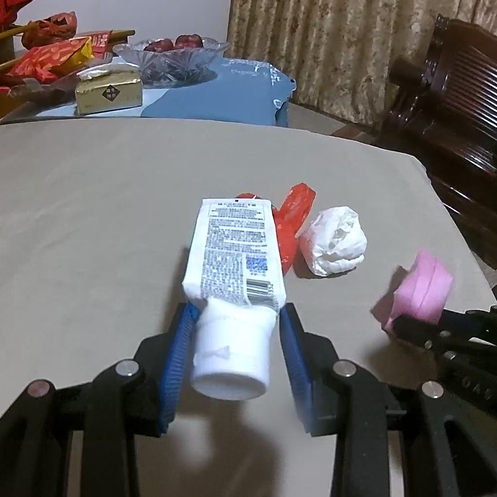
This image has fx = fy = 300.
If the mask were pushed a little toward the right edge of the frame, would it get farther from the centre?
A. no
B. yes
B. yes
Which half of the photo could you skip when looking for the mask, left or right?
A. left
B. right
A. left
